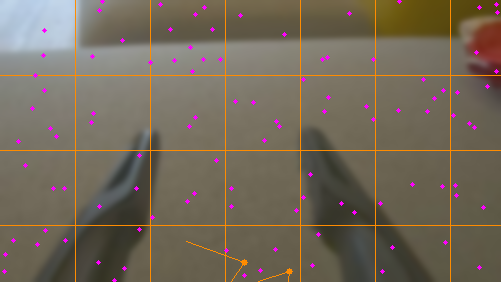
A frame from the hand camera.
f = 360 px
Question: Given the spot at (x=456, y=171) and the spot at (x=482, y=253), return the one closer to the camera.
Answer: The spot at (x=482, y=253), by the look of it.

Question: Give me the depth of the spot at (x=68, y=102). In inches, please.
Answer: It's roughly 10.8 in from the lens.

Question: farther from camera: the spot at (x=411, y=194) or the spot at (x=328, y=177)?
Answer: The spot at (x=411, y=194), I'd say.

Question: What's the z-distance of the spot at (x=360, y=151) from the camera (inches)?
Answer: The camera is 10.5 in from the spot at (x=360, y=151).

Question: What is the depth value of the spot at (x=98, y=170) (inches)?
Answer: Roughly 8.6 in from the viewpoint.

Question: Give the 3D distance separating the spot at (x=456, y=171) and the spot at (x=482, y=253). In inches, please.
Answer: I'd say 2.6 in.

